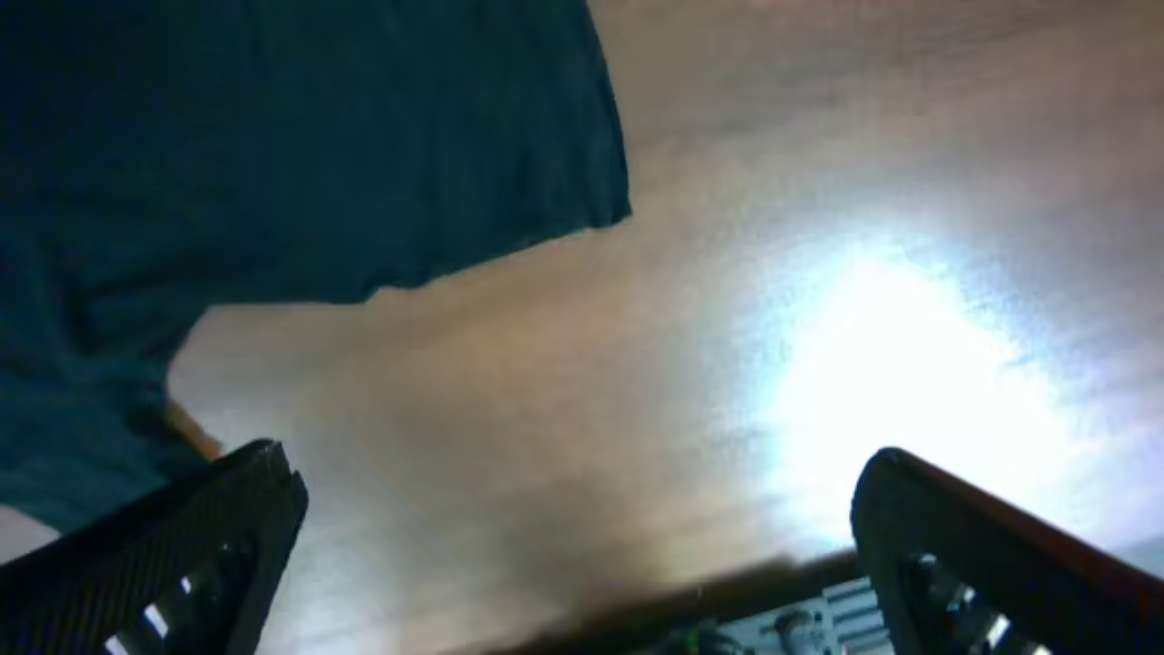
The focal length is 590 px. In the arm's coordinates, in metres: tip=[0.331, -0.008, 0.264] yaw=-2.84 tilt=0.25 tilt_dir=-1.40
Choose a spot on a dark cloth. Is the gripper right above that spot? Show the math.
Dark cloth: pixel (273, 151)
Where the gripper would land: (564, 301)
Error right in the image ≈ -0.168 m
Error up in the image ≈ 0.088 m
Image right, in the arm's axes = (cos(yaw), sin(yaw)) = (cos(-2.84), sin(-2.84)) = (-0.955, -0.297)
Image up, in the arm's axes = (-sin(yaw), cos(yaw)) = (0.297, -0.955)
Move = error right × image right + error up × image up = -0.168 × (-0.955, -0.297) + 0.088 × (0.297, -0.955) = (0.187, -0.034) m
Goal = tip + move = (0.331, -0.008) + (0.187, -0.034) = (0.518, -0.042) m
Distance to move = √(0.187² + (-0.034)²) = 0.190 m
Lined up (within 0.02 m)? 0.190 ≥ 0.02, so no
